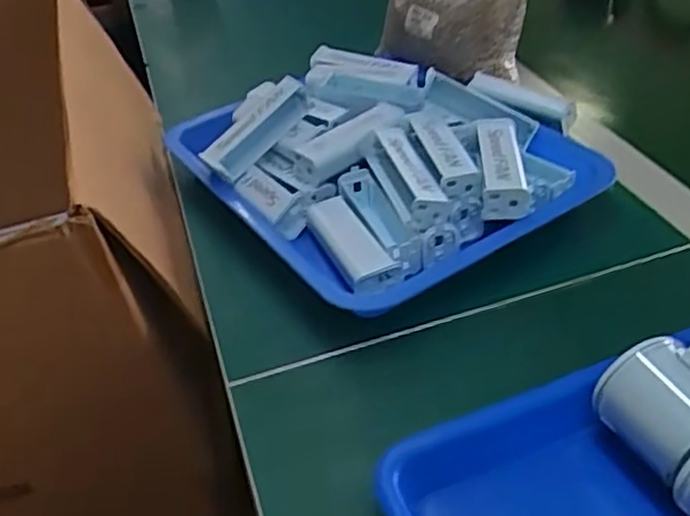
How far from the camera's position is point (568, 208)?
1.778ft

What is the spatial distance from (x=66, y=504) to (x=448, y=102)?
0.503 metres

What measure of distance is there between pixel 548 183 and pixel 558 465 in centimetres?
23.4

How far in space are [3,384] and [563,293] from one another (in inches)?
15.78

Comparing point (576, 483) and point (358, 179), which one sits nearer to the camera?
point (576, 483)

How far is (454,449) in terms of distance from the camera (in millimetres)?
390

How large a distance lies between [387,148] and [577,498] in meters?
0.290

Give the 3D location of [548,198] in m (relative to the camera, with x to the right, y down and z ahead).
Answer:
(0.154, -0.045, 0.546)

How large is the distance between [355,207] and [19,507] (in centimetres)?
41.5

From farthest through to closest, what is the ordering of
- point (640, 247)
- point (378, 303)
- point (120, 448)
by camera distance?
point (120, 448) > point (640, 247) > point (378, 303)

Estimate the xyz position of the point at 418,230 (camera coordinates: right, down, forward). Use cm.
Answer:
(5.2, -2.0, 51.2)

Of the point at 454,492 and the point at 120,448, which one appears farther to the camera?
the point at 120,448

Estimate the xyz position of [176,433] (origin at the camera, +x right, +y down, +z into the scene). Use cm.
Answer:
(-15.4, 16.0, 66.0)

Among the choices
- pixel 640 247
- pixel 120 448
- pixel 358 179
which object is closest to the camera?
pixel 640 247

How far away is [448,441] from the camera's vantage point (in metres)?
0.391

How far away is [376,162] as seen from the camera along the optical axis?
0.580 metres

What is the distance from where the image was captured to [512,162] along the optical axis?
20.44 inches

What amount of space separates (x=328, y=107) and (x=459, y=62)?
0.531 ft

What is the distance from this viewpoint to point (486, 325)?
48.9 centimetres

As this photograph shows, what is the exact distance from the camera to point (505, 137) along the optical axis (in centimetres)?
54.9

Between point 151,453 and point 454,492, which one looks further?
point 151,453

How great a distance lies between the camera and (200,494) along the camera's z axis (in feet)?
2.274

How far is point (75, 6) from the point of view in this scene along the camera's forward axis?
2.131 feet
